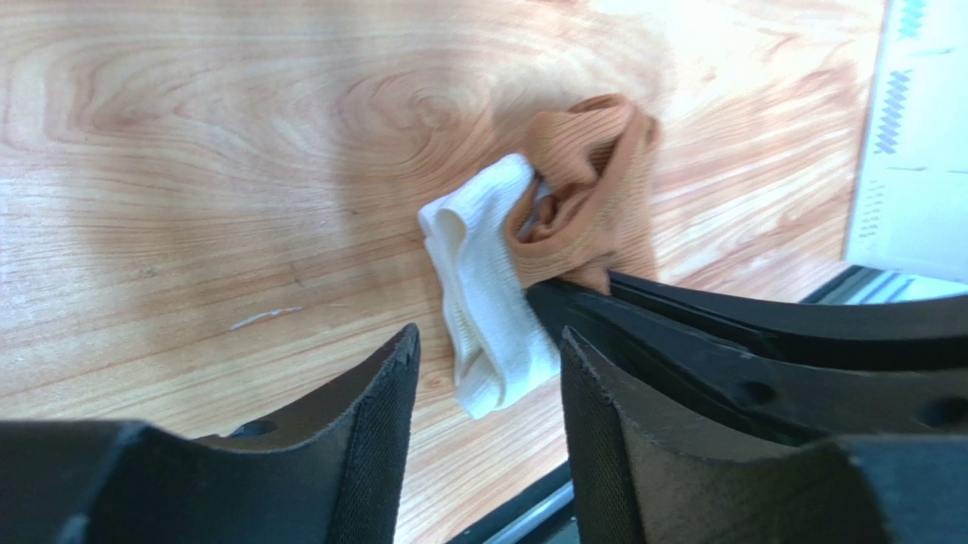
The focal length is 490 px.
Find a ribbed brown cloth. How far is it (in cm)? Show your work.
Position in the image: (590, 142)
Edges: (527, 191), (648, 195)
Size in the image = √((648 - 527)² + (195 - 191)²) = 121 px
Physical size ≈ 3.8 cm
Distance = focal length · physical size / size in the image = 490 · 3.8 / 121 = 15.4 cm
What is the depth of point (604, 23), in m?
0.186
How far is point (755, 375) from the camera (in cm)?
11.3
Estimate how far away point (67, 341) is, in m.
0.109
